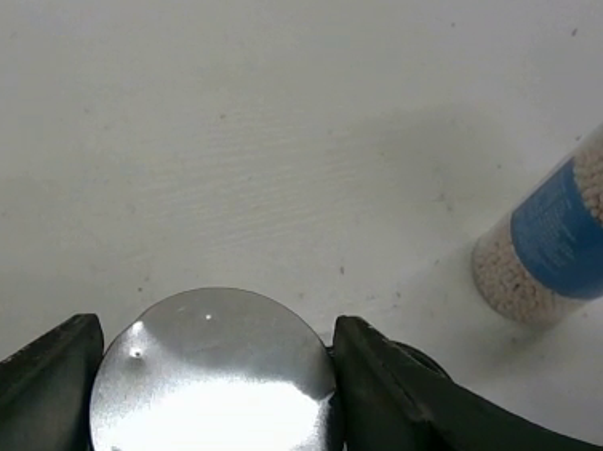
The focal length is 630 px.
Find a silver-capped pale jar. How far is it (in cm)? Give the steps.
Pixel: (213, 421)
Opposite edges: (92, 441), (338, 410)
Apparent span = sqrt((338 - 92)^2 + (441 - 410)^2) = 248 px
True span: about 5.4 cm
Distance = focal length * true span / apparent span = 630 * 5.4 / 248 = 13.7 cm
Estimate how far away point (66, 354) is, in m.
0.124
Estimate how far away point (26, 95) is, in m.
0.345
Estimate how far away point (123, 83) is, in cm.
35.6
